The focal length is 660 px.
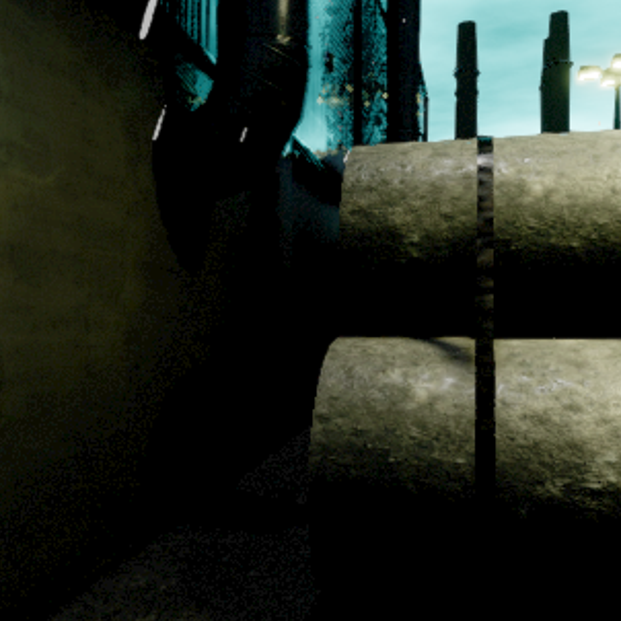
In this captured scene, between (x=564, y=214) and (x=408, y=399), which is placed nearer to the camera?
(x=408, y=399)

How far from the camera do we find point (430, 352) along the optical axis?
4.88 meters

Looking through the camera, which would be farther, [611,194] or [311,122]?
[311,122]

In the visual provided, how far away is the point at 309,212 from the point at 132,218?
7.11 m

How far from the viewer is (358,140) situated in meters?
18.0

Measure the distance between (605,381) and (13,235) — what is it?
4.21 m

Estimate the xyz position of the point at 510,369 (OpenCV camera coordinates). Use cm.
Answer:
(139, 41, 458)

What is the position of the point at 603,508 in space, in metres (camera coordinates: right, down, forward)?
(1.78, 1.21, 4.01)

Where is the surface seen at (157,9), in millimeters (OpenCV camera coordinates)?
(-1461, -2864, 6305)

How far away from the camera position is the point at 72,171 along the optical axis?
5.41 m

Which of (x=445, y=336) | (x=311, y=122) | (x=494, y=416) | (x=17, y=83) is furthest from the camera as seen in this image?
(x=311, y=122)

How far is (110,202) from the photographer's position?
19.6ft

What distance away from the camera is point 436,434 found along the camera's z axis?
4.35 m

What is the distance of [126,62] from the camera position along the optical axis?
246 inches

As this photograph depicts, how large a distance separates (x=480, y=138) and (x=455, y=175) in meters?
0.64

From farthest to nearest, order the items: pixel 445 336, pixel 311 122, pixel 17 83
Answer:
1. pixel 311 122
2. pixel 445 336
3. pixel 17 83

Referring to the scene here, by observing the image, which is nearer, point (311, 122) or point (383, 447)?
point (383, 447)

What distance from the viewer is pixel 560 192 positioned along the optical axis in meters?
5.10

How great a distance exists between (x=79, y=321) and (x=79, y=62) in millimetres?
2161

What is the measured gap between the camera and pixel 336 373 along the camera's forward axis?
15.7 ft

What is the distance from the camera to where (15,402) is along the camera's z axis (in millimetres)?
4704

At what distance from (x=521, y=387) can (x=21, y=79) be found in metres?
4.17

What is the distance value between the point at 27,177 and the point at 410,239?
2953 millimetres
